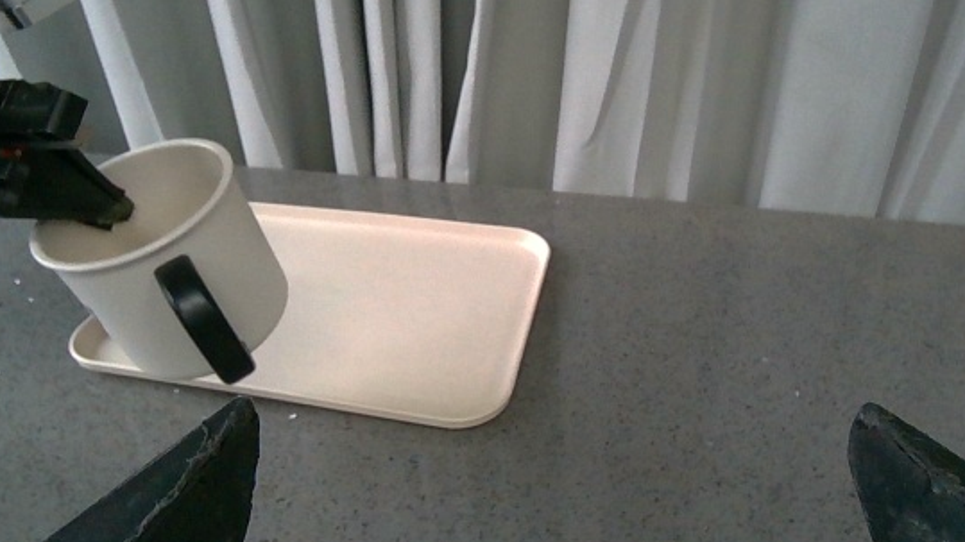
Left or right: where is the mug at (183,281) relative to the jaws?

left

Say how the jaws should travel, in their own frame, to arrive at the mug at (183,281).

left by 5.7 inches, down by 3.6 inches, forward by 7.4 inches

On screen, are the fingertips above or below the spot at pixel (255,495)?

above

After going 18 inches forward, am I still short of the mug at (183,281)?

no

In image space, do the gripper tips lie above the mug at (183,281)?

no

